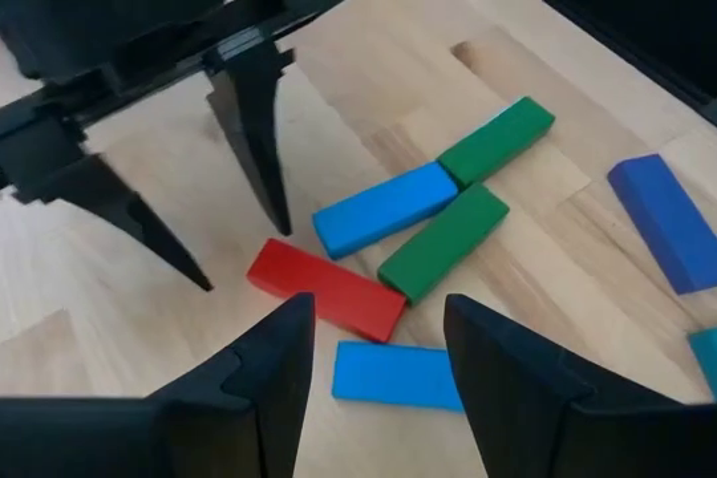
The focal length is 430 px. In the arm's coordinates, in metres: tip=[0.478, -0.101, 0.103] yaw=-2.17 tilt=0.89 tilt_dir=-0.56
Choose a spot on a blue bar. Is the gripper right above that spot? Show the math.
Blue bar: pixel (385, 373)
Spot straight below the gripper: (377, 392)
Offset right in the image ≈ 0.004 m
Offset up in the image ≈ 0.007 m
Image right, in the arm's axes = (cos(yaw), sin(yaw)) = (cos(-2.17), sin(-2.17)) = (-0.564, -0.826)
Image up, in the arm's axes = (-sin(yaw), cos(yaw)) = (0.826, -0.564)
Move = offset right × image right + offset up × image up = 0.004 × (-0.564, -0.826) + 0.007 × (0.826, -0.564) = (0.004, -0.007) m
Target = tip + move = (0.478, -0.101) + (0.004, -0.007) = (0.482, -0.108) m
Length of the move = √(0.004² + (-0.007)²) = 0.008 m
Lined up (within 0.02 m)? 0.008 < 0.02, so yes
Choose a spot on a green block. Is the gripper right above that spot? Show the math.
Green block: pixel (465, 223)
Spot straight below the gripper: (377, 392)
Offset right in the image ≈ 0.048 m
Offset up in the image ≈ 0.082 m
Image right, in the arm's axes = (cos(yaw), sin(yaw)) = (cos(-2.17), sin(-2.17)) = (-0.564, -0.826)
Image up, in the arm's axes = (-sin(yaw), cos(yaw)) = (0.826, -0.564)
Move = offset right × image right + offset up × image up = 0.048 × (-0.564, -0.826) + 0.082 × (0.826, -0.564) = (0.041, -0.086) m
Target = tip + move = (0.478, -0.101) + (0.041, -0.086) = (0.519, -0.187) m
Length of the move = √(0.041² + (-0.086)²) = 0.095 m
Lined up (within 0.02 m)? 0.095 ≥ 0.02, so no
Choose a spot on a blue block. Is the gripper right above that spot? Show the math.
Blue block: pixel (695, 260)
Spot straight below the gripper: (377, 392)
Offset right in the image ≈ 0.157 m
Offset up in the image ≈ 0.059 m
Image right, in the arm's axes = (cos(yaw), sin(yaw)) = (cos(-2.17), sin(-2.17)) = (-0.564, -0.826)
Image up, in the arm's axes = (-sin(yaw), cos(yaw)) = (0.826, -0.564)
Move = offset right × image right + offset up × image up = 0.157 × (-0.564, -0.826) + 0.059 × (0.826, -0.564) = (-0.040, -0.163) m
Target = tip + move = (0.478, -0.101) + (-0.040, -0.163) = (0.438, -0.264) m
Length of the move = √((-0.040)² + (-0.163)²) = 0.168 m
Lined up (within 0.02 m)? 0.168 ≥ 0.02, so no
